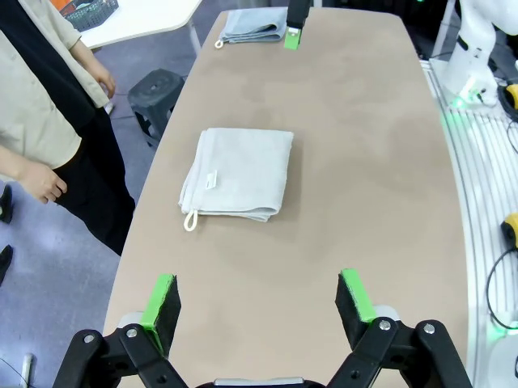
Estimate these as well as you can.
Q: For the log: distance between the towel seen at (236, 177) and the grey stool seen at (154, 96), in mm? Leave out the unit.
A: 1119
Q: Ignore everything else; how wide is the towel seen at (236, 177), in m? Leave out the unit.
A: 0.181
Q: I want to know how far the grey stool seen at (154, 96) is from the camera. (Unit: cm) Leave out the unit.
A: 138.5
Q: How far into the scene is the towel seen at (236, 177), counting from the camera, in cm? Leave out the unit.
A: 51.3
